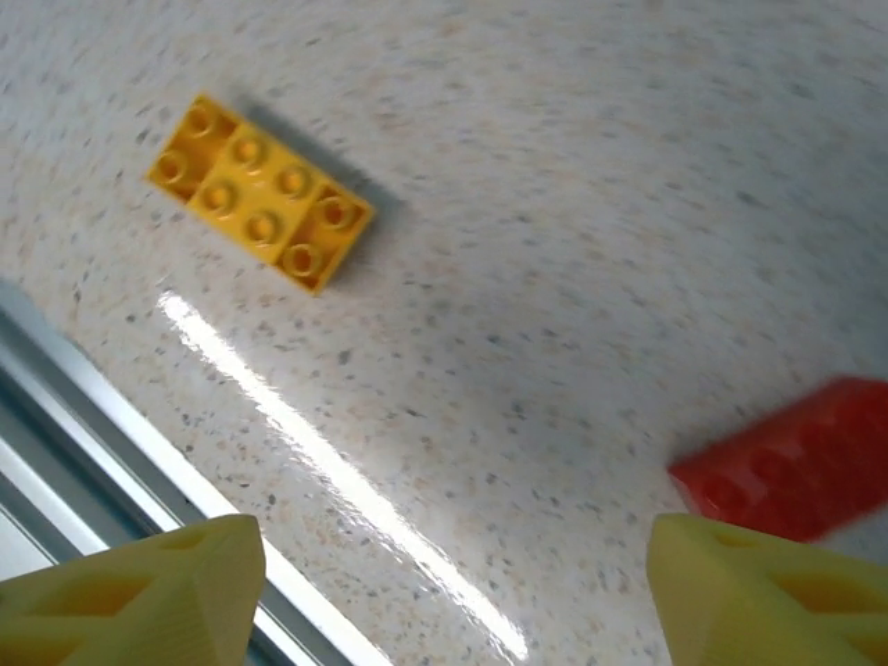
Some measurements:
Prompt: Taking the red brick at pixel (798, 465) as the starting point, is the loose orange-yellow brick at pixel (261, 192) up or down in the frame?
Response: up

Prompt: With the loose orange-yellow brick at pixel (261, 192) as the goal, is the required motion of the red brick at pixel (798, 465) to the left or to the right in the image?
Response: left

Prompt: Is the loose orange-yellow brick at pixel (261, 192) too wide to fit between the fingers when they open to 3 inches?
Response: no

